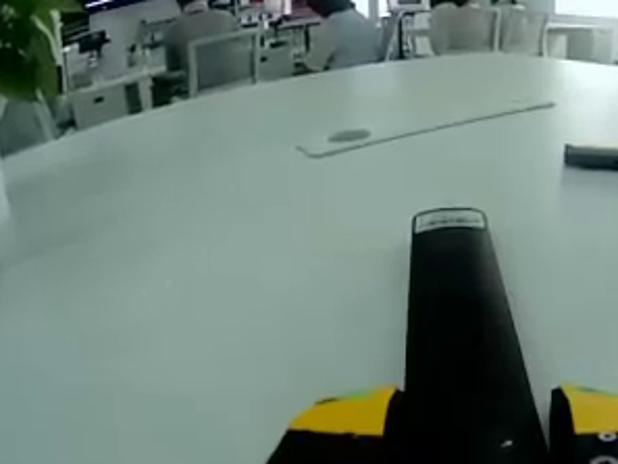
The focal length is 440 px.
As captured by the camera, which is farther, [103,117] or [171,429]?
[103,117]

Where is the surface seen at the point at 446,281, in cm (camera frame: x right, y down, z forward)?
(4.9, 1.8, 15.3)

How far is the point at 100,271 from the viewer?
25.3cm

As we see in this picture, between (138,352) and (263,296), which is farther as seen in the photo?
(263,296)

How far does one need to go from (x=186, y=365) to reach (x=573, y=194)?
0.232 metres

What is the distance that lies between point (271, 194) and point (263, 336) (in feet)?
0.502

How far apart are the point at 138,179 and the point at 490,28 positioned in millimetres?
2734

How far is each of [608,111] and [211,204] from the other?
420mm

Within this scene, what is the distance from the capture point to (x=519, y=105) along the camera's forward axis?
1.468 feet

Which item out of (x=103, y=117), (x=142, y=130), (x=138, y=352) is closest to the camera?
(x=138, y=352)

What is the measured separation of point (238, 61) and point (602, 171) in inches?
95.53

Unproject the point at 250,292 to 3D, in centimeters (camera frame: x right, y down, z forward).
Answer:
(-2.9, 2.8, 20.6)

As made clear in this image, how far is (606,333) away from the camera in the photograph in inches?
5.06

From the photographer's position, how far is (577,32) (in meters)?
3.434

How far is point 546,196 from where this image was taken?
9.14 inches

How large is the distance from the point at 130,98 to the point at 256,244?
123.55 inches

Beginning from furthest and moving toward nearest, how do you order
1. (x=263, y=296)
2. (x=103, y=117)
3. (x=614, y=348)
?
(x=103, y=117)
(x=263, y=296)
(x=614, y=348)

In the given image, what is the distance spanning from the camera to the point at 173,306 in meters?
0.206

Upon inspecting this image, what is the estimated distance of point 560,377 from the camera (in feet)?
0.391

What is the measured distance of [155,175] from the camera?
41.6 cm

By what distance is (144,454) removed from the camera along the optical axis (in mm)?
129

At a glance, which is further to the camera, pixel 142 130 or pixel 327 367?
pixel 142 130

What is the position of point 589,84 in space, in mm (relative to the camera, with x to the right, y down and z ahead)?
(410, -226, 531)
